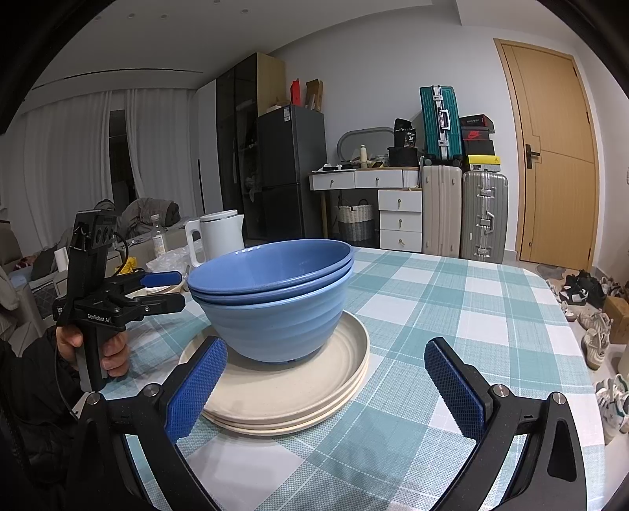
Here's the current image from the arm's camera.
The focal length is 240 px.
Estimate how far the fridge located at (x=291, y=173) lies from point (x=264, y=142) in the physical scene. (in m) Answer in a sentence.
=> The segment joining point (x=264, y=142) and the fridge located at (x=291, y=173) has a length of 0.61 m.
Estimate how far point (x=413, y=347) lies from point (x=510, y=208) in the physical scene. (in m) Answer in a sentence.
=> The segment joining point (x=510, y=208) and point (x=413, y=347) has a length of 2.48 m.
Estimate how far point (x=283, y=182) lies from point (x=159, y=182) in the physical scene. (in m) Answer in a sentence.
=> The segment joining point (x=159, y=182) and point (x=283, y=182) has a length of 2.19 m.
